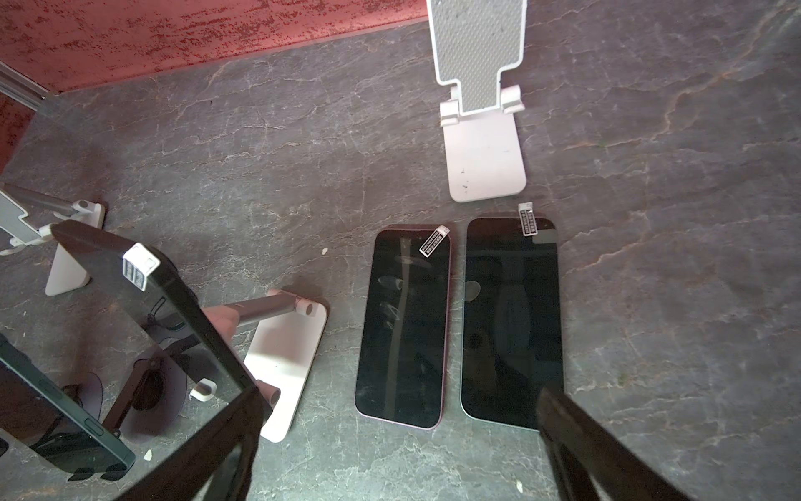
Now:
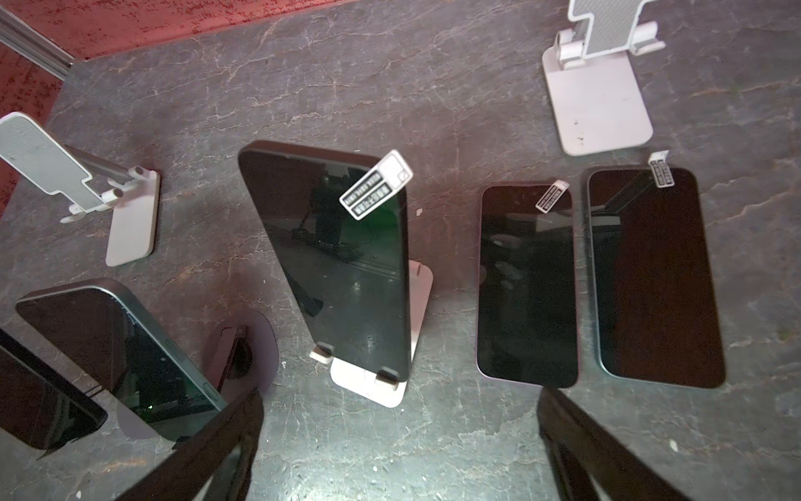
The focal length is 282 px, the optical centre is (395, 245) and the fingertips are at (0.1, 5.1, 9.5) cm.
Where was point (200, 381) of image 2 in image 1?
[80, 417]
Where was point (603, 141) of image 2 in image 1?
[484, 190]
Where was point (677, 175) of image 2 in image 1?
[540, 224]
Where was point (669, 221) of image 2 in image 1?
[531, 267]
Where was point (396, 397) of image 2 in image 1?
[281, 432]
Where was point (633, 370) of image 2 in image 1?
[489, 412]
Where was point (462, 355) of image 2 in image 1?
[346, 392]
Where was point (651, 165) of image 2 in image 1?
[520, 214]
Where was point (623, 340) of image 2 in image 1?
[484, 383]
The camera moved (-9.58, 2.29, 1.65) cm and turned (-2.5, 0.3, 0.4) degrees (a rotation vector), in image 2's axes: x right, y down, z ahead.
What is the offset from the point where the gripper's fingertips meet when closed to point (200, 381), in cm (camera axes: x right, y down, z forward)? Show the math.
Same point in image 1: (80, 417)
Lens distortion: small
Corrected for the turn = (80, 417) rotated by (2.5, -0.3, -0.4) degrees = (86, 404)
Disparity in x = 86 - 200 = -114 px
Pixels from centre = 86 - 395 = -309 px
Depth = (focal length * move right - pixels from centre * move ahead) / disparity = (282 * (-9.58) - (-309) * 1.65) / (-114) = (-2701.56 - (-509.85)) / (-114) = -2191.71 / (-114) = 19.2 cm
Right of the camera ≈ -13.3 cm
Down from the camera ≈ 8.7 cm
From the fingertips = (right, down, depth) - fingertips = (-13.3, 8.7, 19.2) - (0.1, 5.1, 9.5) = (-13.4, 3.6, 9.7) cm
Would the fingertips close on that exact spot? no
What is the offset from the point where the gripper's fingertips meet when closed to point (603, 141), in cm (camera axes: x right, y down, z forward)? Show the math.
Same point in image 1: (484, 190)
Lens distortion: small
Corrected for the turn = (484, 190) rotated by (2.5, -0.3, -0.4) degrees = (483, 177)
Disparity in x = 483 - 603 = -120 px
Pixels from centre = 483 - 395 = 88 px
Depth = (focal length * move right - pixels from centre * move ahead) / disparity = (282 * (-9.58) - 88 * 1.65) / (-120) = (-2701.56 - 145.2) / (-120) = -2846.76 / (-120) = 23.7 cm
Right of the camera ≈ 17.6 cm
Down from the camera ≈ -8.2 cm
From the fingertips = (right, down, depth) - fingertips = (17.6, -8.2, 23.7) - (0.1, 5.1, 9.5) = (17.5, -13.3, 14.2) cm
Would the fingertips close on that exact spot? no
